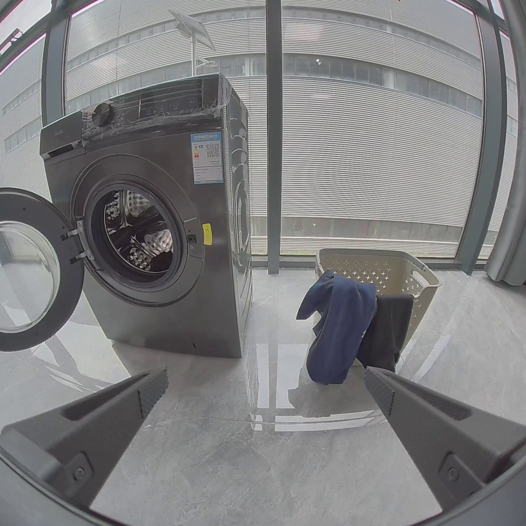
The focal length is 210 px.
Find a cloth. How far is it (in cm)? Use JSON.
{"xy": [343, 301], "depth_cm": 50.3}
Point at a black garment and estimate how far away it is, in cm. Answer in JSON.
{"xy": [384, 338], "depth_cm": 53.3}
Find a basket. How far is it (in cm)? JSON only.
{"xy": [398, 272], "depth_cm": 74.4}
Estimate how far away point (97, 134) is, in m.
0.391
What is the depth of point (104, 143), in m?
0.407
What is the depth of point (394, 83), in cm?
87.7
